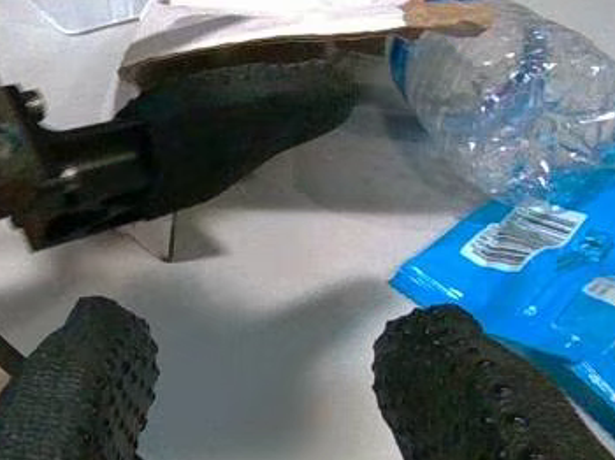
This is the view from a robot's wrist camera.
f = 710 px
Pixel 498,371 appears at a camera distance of 7.8 cm.
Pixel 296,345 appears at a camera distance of 17.8 cm.
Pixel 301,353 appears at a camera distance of 17.6 cm.
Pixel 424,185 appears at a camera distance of 23.0 cm.
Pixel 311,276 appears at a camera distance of 19.7 cm.
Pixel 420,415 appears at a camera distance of 8.9 cm.
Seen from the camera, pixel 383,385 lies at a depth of 10.4 cm.
